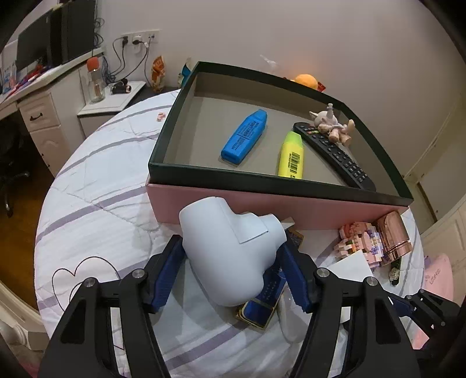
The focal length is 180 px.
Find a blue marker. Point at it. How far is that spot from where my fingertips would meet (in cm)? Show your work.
Where the fingertips would meet: pixel (228, 238), depth ≈ 13.1 cm
Blue marker: pixel (240, 143), depth ≈ 17.5 cm
Ahead = object depth − fingertip depth = 17.5 − 13.1 = 4.4 cm
Right of the fingertips ≈ 1.2 cm
Down from the fingertips ≈ -8.3 cm
Straight-line distance = √(ahead² + right² + down²) = √(4.4² + 1.2² + (-8.3)²) = 9.5 cm
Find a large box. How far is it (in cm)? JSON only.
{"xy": [188, 169], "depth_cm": 8.9}
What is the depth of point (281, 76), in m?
0.934
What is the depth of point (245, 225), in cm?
9.0
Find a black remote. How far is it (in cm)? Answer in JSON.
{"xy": [350, 172], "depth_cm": 18.8}
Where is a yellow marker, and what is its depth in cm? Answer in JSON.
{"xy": [291, 155], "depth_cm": 17.6}
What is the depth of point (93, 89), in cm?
62.9
